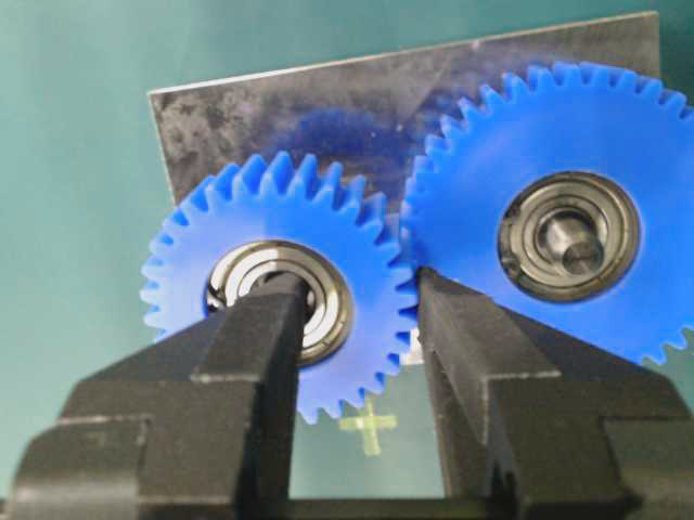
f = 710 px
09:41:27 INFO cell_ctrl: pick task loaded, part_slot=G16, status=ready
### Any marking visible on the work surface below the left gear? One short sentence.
Yes, there's a pale yellow-green cross, like a plus sign.

### How far do you reckon the larger blue gear at 565,232 is from the small bright-blue toothed plastic gear at 334,241, in centimeters?
Looks like 5.5 cm.

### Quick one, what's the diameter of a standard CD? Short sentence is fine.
A standard CD is 120 mm in diameter.

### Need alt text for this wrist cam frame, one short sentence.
Dark gripper fingers in front of two blue gears with metal bearings on a grey plate.

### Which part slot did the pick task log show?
Slot G16.

### Depth of the larger blue gear at 565,232 from the viewer, in centimeters?
The depth is 16.3 cm.

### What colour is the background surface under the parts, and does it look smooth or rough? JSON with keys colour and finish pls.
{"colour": "teal green", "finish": "smooth"}

### The small bright-blue toothed plastic gear at 334,241 is how far from the camera, in centimeters?
Its depth is about 17.6 cm.

### The grey metal plate at 324,108 or pixel 640,159: which one is farther away from the camera?
The grey metal plate at 324,108 lies farther out.

